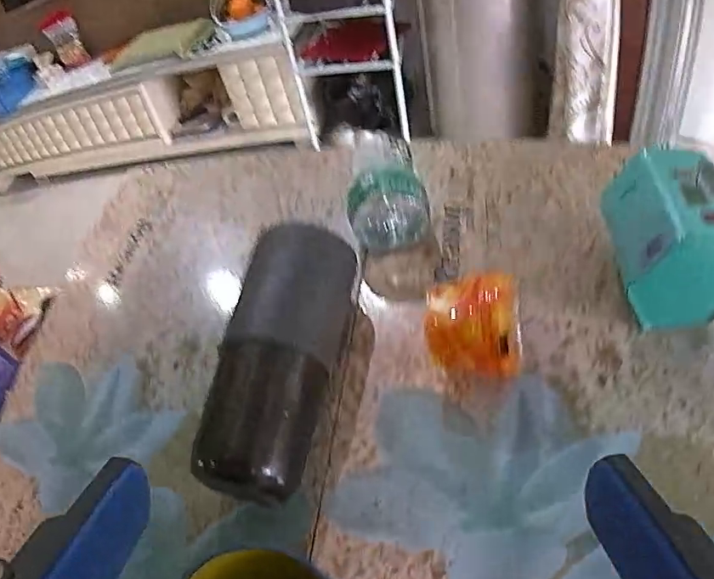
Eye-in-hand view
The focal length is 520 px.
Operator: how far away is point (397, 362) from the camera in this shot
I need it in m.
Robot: It's 0.367m away.
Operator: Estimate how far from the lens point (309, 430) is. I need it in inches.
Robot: Roughly 12.2in from the viewpoint.
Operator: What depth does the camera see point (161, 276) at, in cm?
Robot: About 47.1cm.
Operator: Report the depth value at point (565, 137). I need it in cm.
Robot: Somewhere near 139.5cm.
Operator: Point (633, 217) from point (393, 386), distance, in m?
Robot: Straight line: 0.203m.
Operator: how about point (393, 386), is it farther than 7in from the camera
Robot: yes
